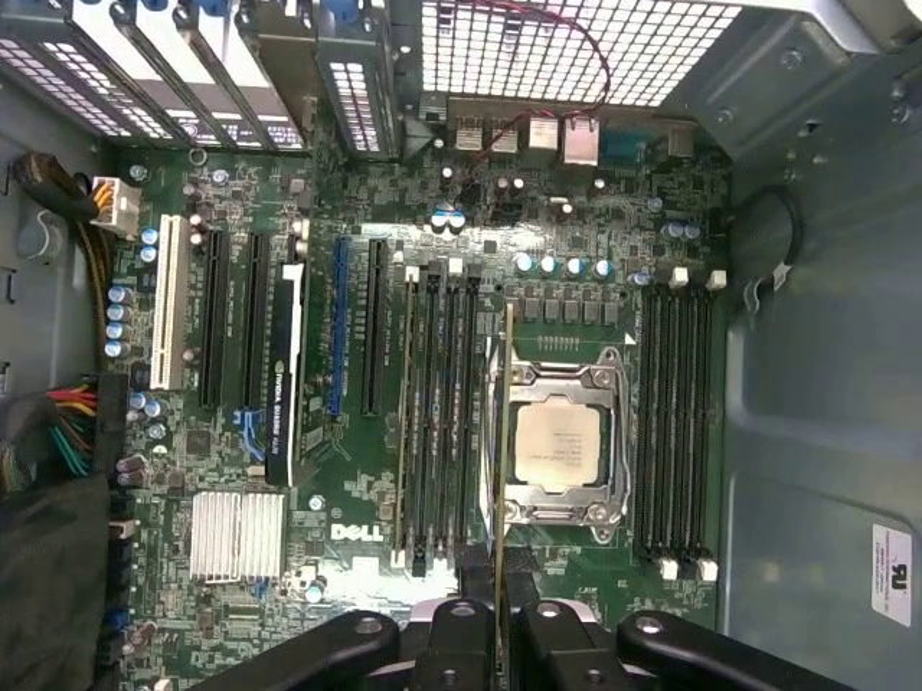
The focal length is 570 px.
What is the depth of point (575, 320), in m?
0.296
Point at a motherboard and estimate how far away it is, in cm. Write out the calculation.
Location: (334, 330)
Edge pixels: (131, 410), (721, 382)
Size in pixels = sqrt((721 - 131)**2 + (410 - 382)**2) = 591 px
Physical size ~ 30.4 cm
Distance from the camera = focal length * physical size / size in pixels = 570 * 30.4 / 591 = 29.3 cm
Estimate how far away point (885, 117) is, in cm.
19.9
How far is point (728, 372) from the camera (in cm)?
30.4
